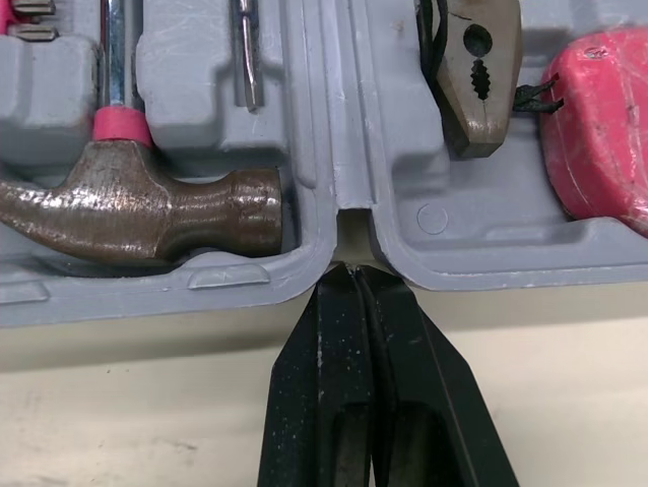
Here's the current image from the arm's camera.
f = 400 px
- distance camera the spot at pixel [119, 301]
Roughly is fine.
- About 7 cm.
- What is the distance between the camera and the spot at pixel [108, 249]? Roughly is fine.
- About 8 cm.
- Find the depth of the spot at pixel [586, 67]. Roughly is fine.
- About 10 cm.
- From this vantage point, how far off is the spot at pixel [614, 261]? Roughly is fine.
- About 9 cm.
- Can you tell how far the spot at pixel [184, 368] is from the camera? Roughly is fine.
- About 10 cm.
